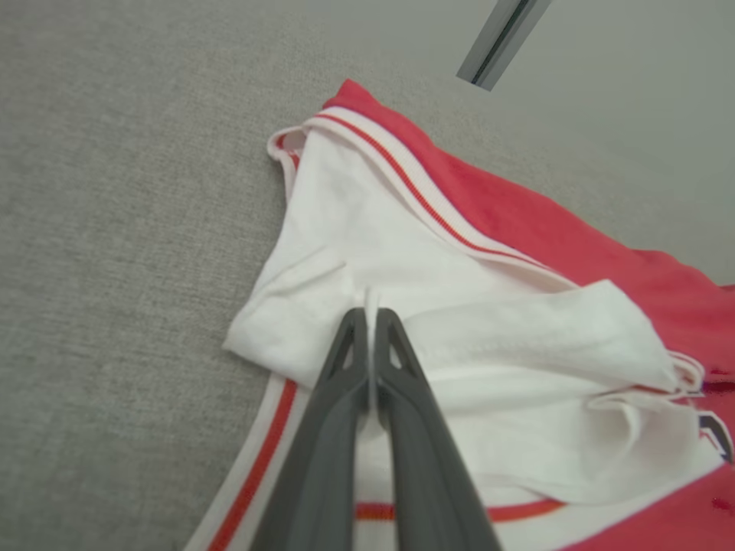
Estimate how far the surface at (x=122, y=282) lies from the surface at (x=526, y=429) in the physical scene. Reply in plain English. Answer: About 0.127 m.
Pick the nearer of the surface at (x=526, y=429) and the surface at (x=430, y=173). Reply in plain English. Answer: I'd say the surface at (x=526, y=429).
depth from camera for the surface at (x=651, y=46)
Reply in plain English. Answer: It's 0.544 m away.
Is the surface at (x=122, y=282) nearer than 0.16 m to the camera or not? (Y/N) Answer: Y
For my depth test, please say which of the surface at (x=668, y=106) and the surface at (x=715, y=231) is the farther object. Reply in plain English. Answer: The surface at (x=668, y=106) lies farther out.
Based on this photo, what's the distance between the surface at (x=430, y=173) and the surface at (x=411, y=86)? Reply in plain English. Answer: Around 0.132 m.
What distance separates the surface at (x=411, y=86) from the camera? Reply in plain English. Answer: Somewhere near 0.253 m.
